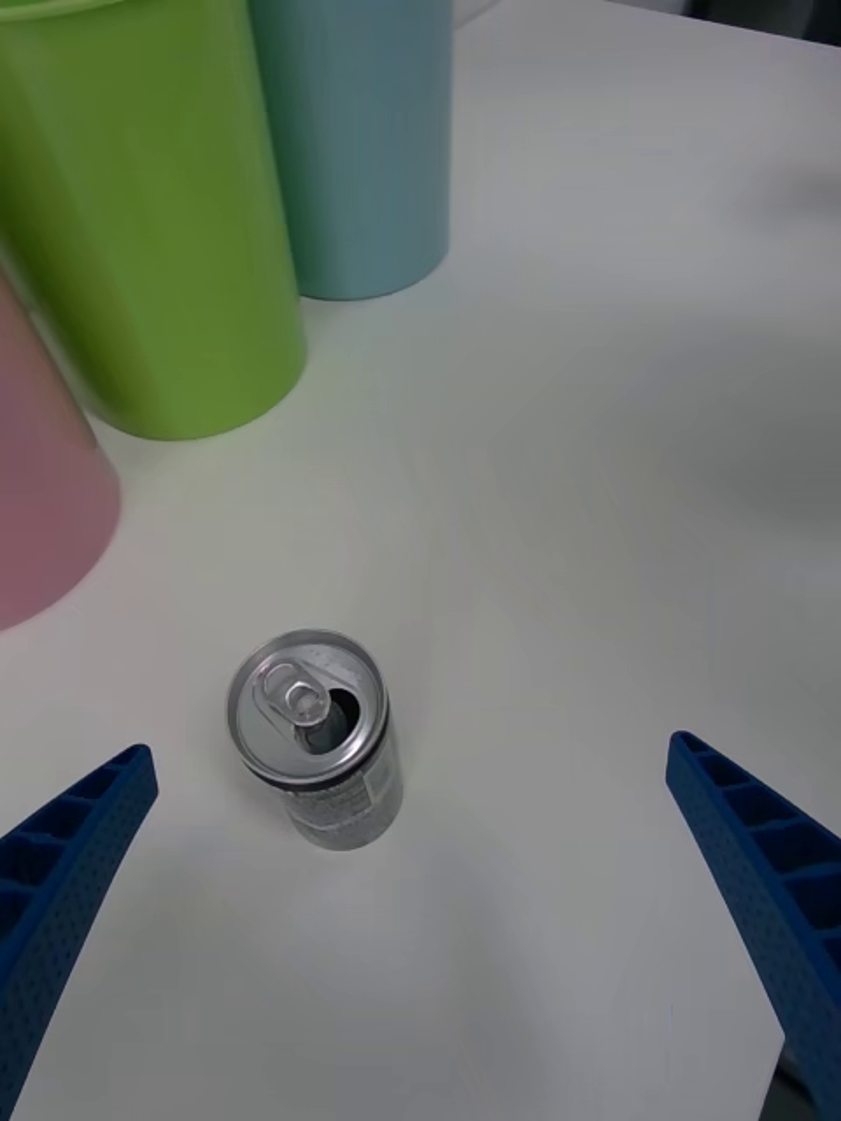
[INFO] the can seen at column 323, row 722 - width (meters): 0.046
